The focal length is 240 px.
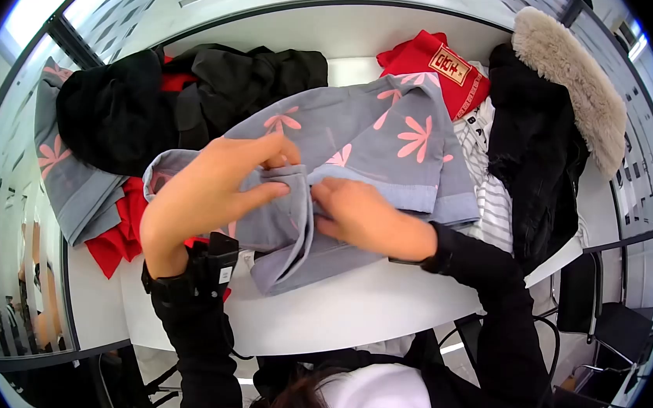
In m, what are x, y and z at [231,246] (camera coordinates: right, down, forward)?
(-0.086, 0.039, 0.203)

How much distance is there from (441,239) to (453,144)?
16.9 centimetres

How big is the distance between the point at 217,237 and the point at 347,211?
13.1cm

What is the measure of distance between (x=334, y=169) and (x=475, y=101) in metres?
0.293

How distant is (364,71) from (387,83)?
0.163 ft

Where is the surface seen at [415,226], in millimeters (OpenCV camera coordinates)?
(95, 24, 242)

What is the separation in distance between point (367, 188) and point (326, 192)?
4.5cm

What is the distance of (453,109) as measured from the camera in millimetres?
348

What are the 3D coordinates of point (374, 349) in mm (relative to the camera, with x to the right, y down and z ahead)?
(78, 231, 325)

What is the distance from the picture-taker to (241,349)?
0.899 ft

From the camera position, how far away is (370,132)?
34.2 cm

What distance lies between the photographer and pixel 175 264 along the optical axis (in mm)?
156

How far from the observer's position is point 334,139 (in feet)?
1.174

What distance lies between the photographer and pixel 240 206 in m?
0.166

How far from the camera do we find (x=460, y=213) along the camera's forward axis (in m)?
0.297

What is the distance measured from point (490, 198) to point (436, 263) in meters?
0.172

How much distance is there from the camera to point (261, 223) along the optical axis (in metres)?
0.275

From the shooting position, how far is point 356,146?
0.343 m
